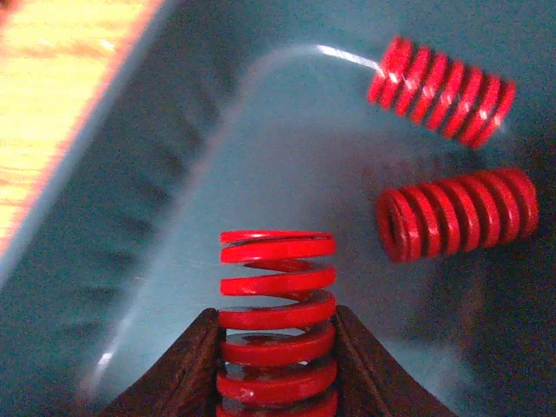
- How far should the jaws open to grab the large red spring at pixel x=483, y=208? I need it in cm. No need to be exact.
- 3 centimetres
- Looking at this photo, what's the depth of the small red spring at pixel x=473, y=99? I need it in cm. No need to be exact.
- 13 centimetres
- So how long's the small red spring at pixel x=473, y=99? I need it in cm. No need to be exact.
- 5 centimetres
